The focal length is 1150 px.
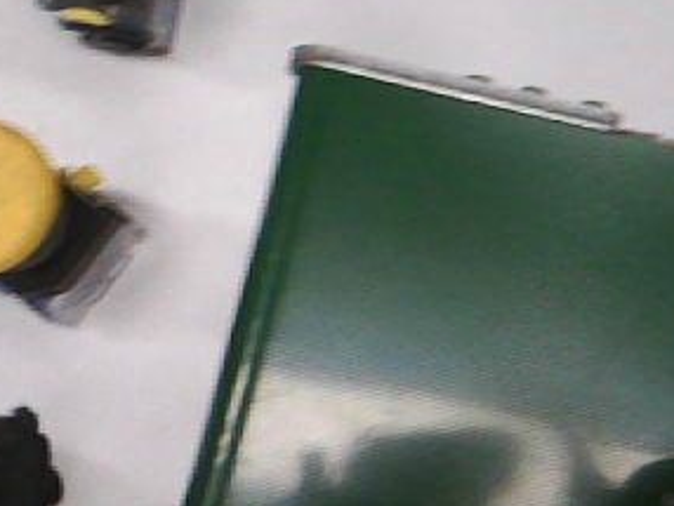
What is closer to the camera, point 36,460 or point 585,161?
point 36,460

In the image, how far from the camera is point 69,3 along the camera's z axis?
1.055 ft

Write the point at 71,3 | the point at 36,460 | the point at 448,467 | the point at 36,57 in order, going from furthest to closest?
the point at 36,57 → the point at 71,3 → the point at 448,467 → the point at 36,460

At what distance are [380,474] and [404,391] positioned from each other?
19mm

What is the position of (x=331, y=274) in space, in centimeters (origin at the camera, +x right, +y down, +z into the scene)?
(-0.1, 0.5, 27.0)

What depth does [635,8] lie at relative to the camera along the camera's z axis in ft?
1.128

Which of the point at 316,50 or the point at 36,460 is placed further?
the point at 316,50

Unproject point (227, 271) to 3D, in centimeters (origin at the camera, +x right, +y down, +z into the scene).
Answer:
(-3.2, 0.5, 34.3)

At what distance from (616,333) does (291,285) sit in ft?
0.248

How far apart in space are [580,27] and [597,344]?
0.407ft

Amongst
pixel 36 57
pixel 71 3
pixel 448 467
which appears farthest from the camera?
pixel 36 57

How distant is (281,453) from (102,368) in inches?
3.77

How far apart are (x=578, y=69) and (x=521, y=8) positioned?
26 millimetres

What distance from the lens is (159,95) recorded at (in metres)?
0.355

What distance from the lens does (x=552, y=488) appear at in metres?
0.256

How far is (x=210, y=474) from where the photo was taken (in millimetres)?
266

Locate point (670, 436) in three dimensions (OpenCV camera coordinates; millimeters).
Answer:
(75, 41, 255)

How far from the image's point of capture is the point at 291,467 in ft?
0.862

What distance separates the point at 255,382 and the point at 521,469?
63mm

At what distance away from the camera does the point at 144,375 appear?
1.115 ft

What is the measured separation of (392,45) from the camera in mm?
350

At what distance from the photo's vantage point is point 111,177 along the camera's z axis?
35.2 centimetres
